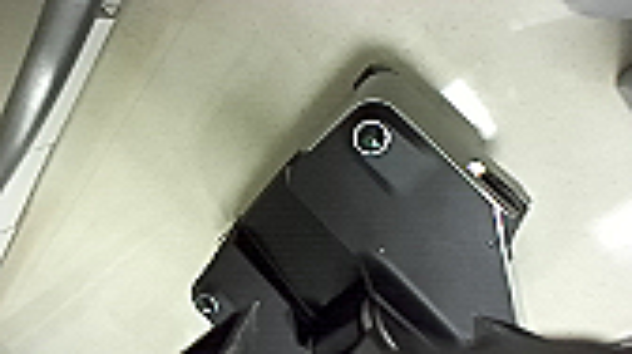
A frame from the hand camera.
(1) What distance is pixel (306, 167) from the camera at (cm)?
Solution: Around 56.7 centimeters
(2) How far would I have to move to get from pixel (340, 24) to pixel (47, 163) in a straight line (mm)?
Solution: Around 1126 millimeters
